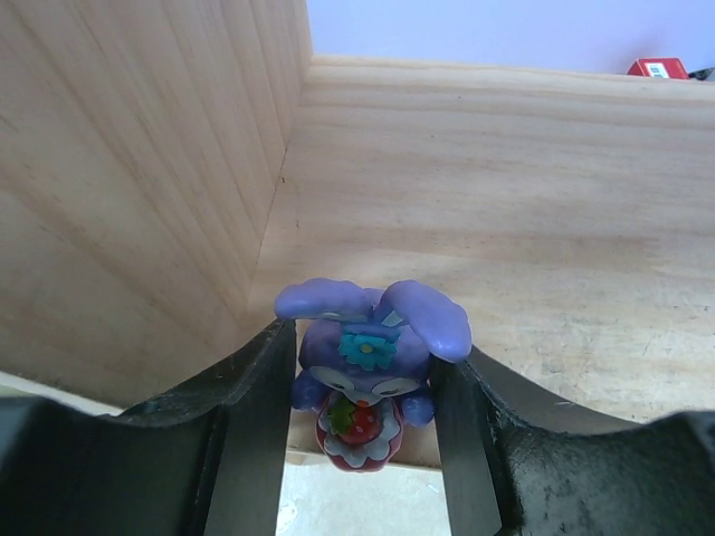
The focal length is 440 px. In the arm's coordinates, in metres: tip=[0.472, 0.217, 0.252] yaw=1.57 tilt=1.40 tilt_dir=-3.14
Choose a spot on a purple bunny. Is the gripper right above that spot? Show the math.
Purple bunny: pixel (371, 340)
Where the gripper would land: (362, 327)
Gap right in the image ≈ 0.004 m
Gap up in the image ≈ -0.015 m
Image right, in the arm's axes = (cos(yaw), sin(yaw)) = (cos(1.57), sin(1.57)) = (0.001, 1.000)
Image up, in the arm's axes = (-sin(yaw), cos(yaw)) = (-1.000, 0.001)
Move = gap right · image right + gap up · image up = 0.004 · (0.001, 1.000) + (-0.015) · (-1.000, 0.001) = (0.015, 0.004) m
Goal = tip + move = (0.472, 0.217) + (0.015, 0.004) = (0.487, 0.221) m
Length of the move = √(0.015² + 0.004²) = 0.016 m
Lined up (within 0.02 m)? 0.016 < 0.02, so yes
